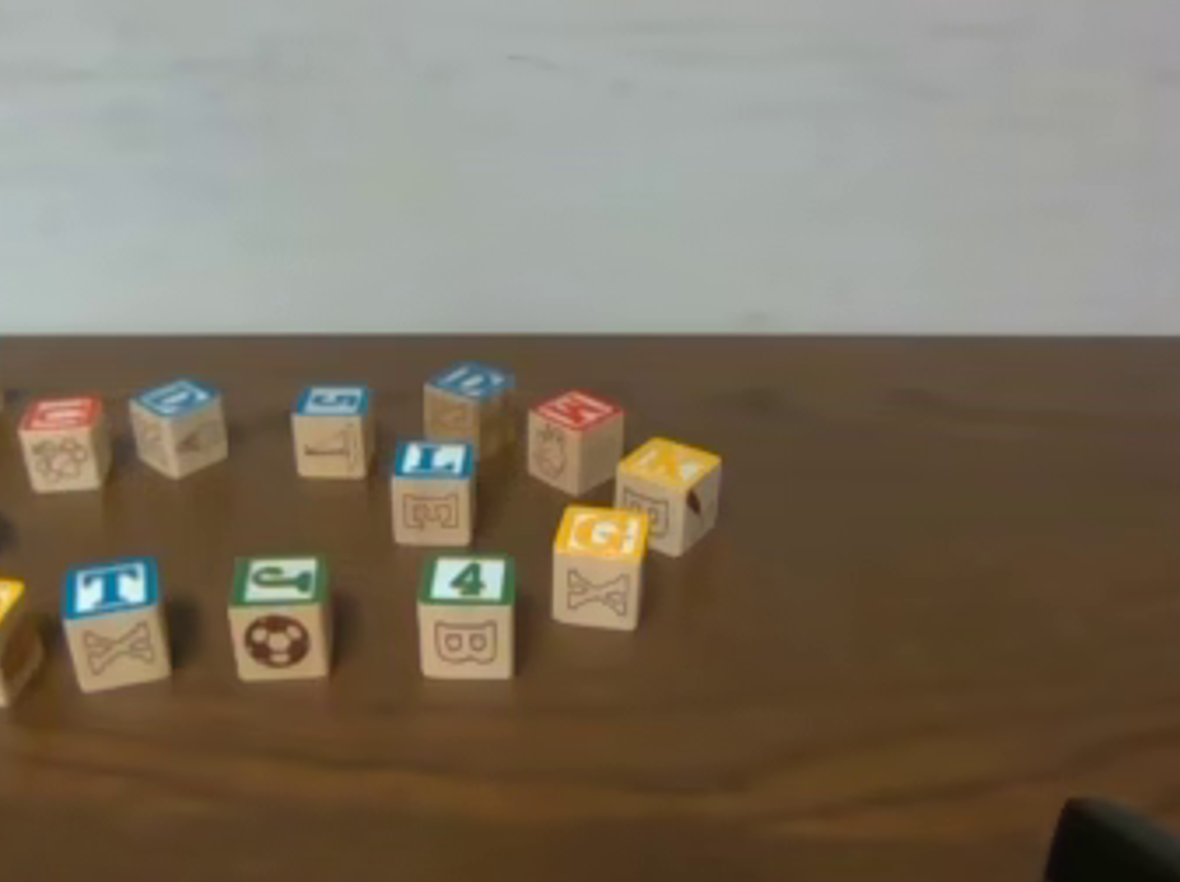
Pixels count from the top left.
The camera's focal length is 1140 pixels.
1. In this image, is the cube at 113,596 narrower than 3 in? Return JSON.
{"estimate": true}
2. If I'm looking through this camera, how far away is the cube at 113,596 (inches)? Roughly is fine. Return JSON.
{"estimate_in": 15}
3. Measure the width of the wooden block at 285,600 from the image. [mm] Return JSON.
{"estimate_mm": 32}
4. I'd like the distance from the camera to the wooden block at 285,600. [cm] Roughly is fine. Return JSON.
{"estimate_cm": 37}
